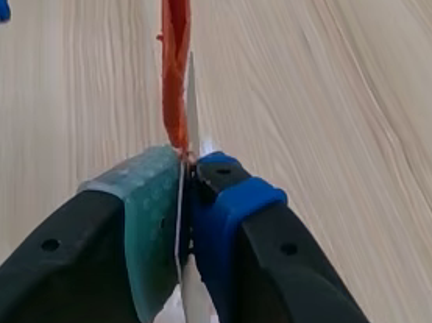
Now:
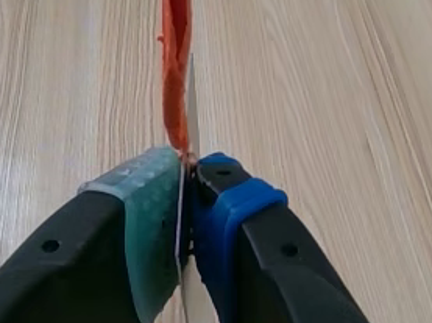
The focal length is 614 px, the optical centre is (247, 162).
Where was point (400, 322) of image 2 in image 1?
[338, 169]
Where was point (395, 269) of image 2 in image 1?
[332, 130]
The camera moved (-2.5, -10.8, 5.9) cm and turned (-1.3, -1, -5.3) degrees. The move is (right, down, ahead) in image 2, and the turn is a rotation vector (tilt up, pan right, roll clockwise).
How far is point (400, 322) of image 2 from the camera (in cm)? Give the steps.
In image 1: (338, 169)
Lens distortion: small
With the camera's turn undone = (338, 169) rotated by (1.3, 1, 5.3) degrees = (349, 164)
Disparity in y = 164 - 322 = -158 px
Pixels from centre = 164 - 162 = 2 px
Depth = (focal length * move down - pixels from centre * move ahead) / disparity = (614 * (-10.8) - 2 * 5.9) / (-158) = (-6631.2 - 11.8) / (-158) = -6643 / (-158) = 42.0 cm
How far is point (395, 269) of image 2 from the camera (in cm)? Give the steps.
In image 1: (332, 130)
Lens distortion: small
With the camera's turn undone = (332, 130) rotated by (1.3, 1, 5.3) degrees = (346, 124)
Disparity in y = 124 - 269 = -145 px
Pixels from centre = 124 - 162 = -38 px
Depth = (focal length * move down - pixels from centre * move ahead) / disparity = (614 * (-10.8) - (-38) * 5.9) / (-145) = (-6631.2 - (-224.2)) / (-145) = -6407 / (-145) = 44.2 cm
